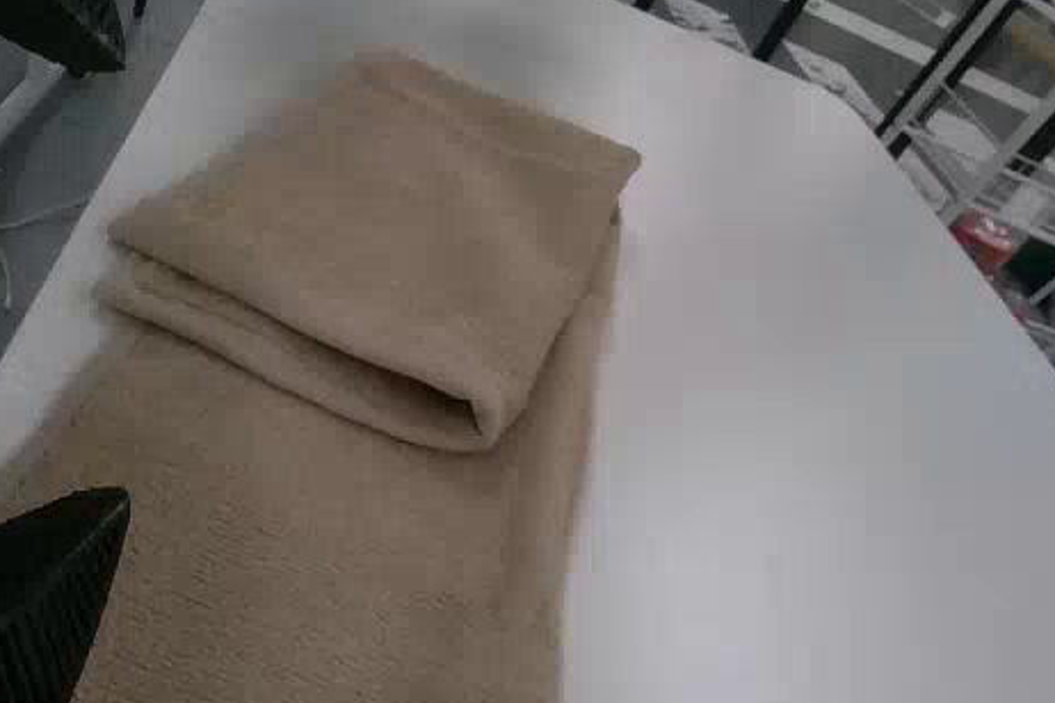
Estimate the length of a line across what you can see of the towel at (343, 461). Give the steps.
Real size ≈ 17.2 cm
Endpoints: (51, 418), (577, 496)
Size in the image = √((577 - 51)² + (496 - 418)²) = 532 px
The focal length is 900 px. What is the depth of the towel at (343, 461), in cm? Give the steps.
Depth = focal length × real size / size in the image = 900 × 17.2 / 532 = 29.1 cm
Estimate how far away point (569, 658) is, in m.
0.283
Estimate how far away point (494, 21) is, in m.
0.684
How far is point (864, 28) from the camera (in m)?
5.599
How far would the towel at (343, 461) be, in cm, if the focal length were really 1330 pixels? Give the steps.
Depth = focal length × real size / size in the image = 1330 × 17.2 / 532 = 43.0 cm
